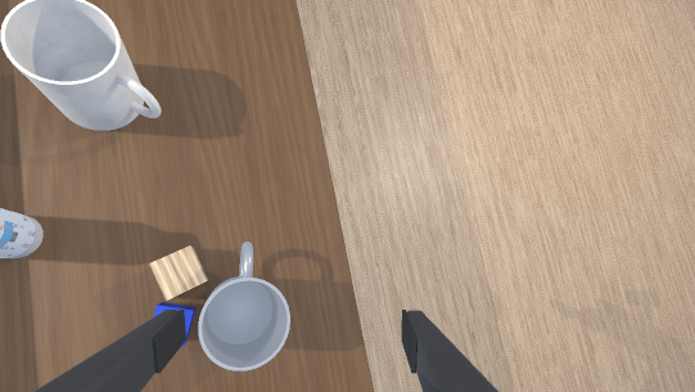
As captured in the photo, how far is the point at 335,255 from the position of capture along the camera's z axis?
0.45 meters

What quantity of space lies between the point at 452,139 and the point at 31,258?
1.26 m

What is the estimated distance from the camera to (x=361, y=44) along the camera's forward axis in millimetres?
1283

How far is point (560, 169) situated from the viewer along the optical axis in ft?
4.92

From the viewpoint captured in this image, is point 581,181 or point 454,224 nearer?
point 454,224

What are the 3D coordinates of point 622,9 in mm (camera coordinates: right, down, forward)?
(1476, -1000, 1905)

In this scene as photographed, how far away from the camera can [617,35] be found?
1.84m

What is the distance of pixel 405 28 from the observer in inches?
53.89

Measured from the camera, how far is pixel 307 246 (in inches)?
17.43

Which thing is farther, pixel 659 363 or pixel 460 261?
pixel 659 363

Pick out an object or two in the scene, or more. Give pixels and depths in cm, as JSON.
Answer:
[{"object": "mug", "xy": [244, 320], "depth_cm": 39.5}, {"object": "block", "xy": [179, 273], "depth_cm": 34.9}]

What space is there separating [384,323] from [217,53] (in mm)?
917

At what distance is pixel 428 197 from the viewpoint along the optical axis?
124.3cm

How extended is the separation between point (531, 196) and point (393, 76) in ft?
2.41

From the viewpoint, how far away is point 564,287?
4.495 feet

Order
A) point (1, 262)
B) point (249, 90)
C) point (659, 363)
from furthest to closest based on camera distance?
1. point (659, 363)
2. point (249, 90)
3. point (1, 262)

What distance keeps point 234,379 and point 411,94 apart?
1.16m

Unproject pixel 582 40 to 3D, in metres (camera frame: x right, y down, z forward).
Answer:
(1.153, -0.762, 1.733)
